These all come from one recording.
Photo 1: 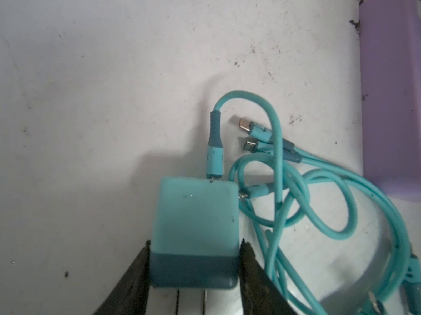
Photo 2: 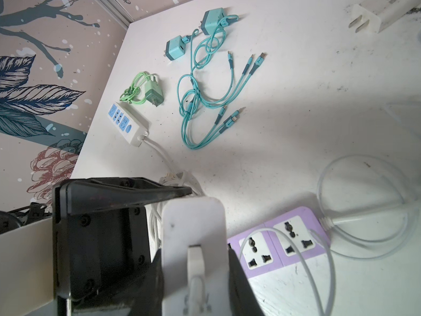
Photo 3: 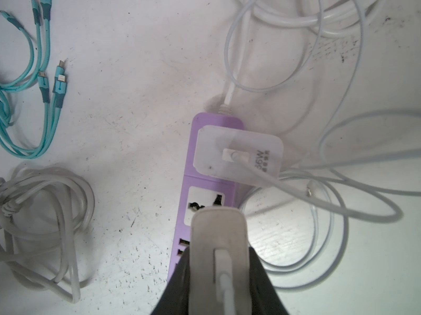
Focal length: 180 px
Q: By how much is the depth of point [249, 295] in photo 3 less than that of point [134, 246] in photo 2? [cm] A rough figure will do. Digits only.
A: 8
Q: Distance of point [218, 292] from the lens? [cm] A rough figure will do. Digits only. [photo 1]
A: 10
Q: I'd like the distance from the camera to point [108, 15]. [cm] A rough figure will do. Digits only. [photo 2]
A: 66
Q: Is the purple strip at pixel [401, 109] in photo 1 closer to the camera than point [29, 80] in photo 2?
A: yes
